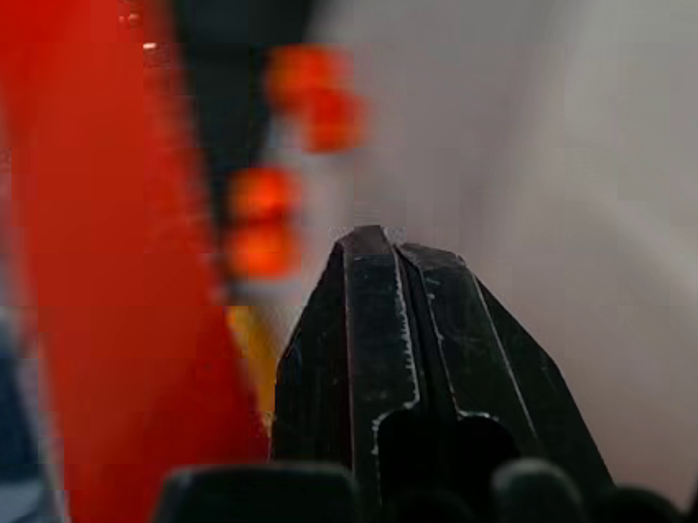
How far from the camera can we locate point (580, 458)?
62mm

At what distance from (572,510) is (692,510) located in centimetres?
1.1

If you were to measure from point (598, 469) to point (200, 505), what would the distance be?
0.119 ft

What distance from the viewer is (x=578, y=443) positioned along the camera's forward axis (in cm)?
6.3

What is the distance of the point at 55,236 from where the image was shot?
8.7 cm

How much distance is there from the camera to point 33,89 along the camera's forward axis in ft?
0.297

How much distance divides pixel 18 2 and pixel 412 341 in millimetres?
75

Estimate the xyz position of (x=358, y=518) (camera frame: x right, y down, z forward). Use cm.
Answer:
(0.1, 2.1, 5.4)

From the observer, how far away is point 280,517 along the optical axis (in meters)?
0.053

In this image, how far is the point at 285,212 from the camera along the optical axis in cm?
42.2

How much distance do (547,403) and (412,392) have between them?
0.046ft

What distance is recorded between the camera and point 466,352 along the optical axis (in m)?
0.069

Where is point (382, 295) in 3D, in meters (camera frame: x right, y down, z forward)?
(0.004, 0.004, 0.074)

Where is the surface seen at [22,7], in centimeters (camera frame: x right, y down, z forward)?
(-4.8, -3.7, 9.2)

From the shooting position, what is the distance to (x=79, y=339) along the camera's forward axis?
8.4 cm

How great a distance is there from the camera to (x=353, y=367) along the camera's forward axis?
6.6 cm

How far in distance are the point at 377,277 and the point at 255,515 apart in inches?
1.28
